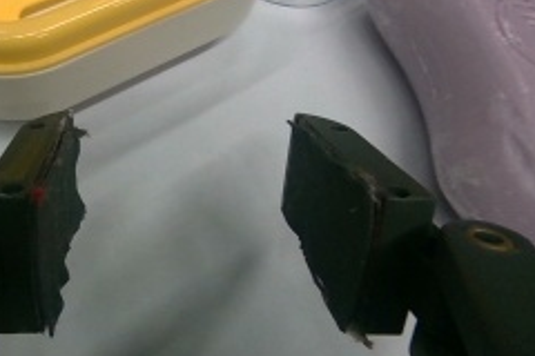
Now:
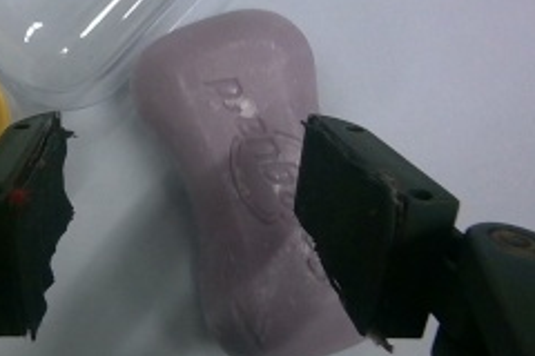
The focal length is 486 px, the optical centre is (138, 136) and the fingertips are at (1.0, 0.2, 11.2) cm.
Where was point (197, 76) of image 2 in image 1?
out of view
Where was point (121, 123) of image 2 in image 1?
[336, 23]
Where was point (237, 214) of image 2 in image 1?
[507, 57]
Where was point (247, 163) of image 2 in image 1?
[514, 20]
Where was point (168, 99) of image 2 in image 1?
out of view
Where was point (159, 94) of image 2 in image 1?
out of view
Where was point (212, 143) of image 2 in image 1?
out of view
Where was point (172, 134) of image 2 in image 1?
out of view
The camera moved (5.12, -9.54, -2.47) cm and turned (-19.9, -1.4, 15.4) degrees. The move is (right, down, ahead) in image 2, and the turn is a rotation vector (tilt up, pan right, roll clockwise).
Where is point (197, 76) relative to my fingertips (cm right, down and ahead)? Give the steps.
In image 1: out of view, so can't triangulate
Depth by eye ~ 12.3 cm
Right of the camera = (x - centre x) * depth / focal length = (197 - 138) * 12.3 / 486 = 1.5 cm
Down from the camera = (y - centre y) * depth / focal length = (76 - 136) * 12.3 / 486 = -1.5 cm
From the fingertips = (right, down, depth) - fingertips = (1.5, -1.5, 12.3) - (1.0, 0.2, 11.2) = (0.5, -1.7, 1.1) cm
If I closed now, would that point be between the fingertips? no
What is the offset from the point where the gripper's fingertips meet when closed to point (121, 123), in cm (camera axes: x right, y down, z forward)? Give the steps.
In image 1: (336, 23)
Lens distortion: small
Corrected for the turn = (336, 23) rotated by (19.9, 1.4, -15.4) degrees = (318, -245)
Shift in y = -245 - 123 = -368 px
Pixels from centre = -245 - 136 = -381 px
Depth = (focal length * move down - pixels from centre * move ahead) / shift = (486 * (-9.54) - (-381) * (-2.47)) / (-368) = (-4636.44 - 941.07) / (-368) = -5577.51 / (-368) = 15.2 cm
Right of the camera = (x - centre x) * depth / focal length = (121 - 138) * 15.2 / 486 = -0.5 cm
Down from the camera = (y - centre y) * depth / focal length = (123 - 136) * 15.2 / 486 = -0.4 cm
From the fingertips = (right, down, depth) - fingertips = (-0.5, -0.4, 15.2) - (1.0, 0.2, 11.2) = (-1.5, -0.6, 4.0) cm
If I closed now, would that point be between the fingertips? no
